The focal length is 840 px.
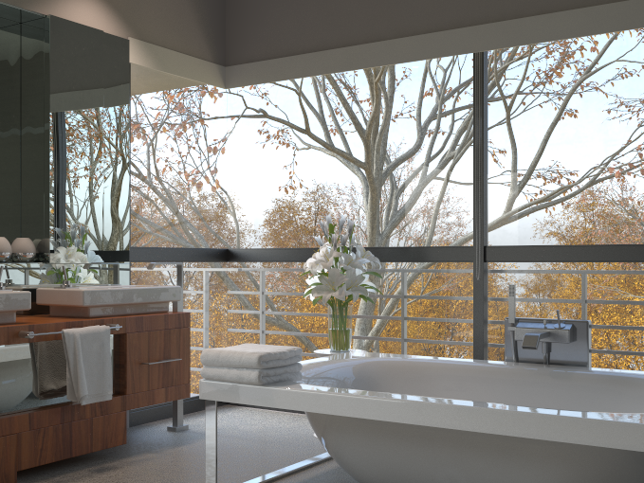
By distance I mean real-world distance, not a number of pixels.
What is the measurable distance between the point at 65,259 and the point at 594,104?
13.3ft

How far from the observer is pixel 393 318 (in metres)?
8.98

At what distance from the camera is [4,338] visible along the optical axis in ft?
11.8

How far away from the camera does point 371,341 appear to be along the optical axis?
1767 cm

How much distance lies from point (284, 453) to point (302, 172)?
401cm

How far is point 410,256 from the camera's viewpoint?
5.08 meters

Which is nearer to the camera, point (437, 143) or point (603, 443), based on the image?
point (603, 443)

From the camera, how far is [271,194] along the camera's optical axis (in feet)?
26.6

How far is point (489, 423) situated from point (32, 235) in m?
2.76

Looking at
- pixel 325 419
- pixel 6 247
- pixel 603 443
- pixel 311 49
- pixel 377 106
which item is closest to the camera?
pixel 603 443

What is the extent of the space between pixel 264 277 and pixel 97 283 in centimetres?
597

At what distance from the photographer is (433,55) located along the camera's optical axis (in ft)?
16.3

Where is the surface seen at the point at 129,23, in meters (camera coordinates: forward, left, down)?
(4.99, 1.15, -1.30)

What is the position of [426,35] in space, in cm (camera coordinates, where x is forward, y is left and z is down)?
(501, -61, -121)

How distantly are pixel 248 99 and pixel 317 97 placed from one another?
499 inches

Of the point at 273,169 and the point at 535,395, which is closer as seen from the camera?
the point at 535,395

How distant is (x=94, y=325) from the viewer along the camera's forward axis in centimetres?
406

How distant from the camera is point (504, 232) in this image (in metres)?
6.52

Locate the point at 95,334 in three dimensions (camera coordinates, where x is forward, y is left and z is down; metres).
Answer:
(3.95, 1.08, 0.45)

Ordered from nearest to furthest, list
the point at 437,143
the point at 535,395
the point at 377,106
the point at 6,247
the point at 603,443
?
the point at 603,443
the point at 535,395
the point at 6,247
the point at 437,143
the point at 377,106

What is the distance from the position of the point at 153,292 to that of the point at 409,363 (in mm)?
1424

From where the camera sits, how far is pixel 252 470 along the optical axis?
13.0 feet

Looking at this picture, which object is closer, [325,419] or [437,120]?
[325,419]
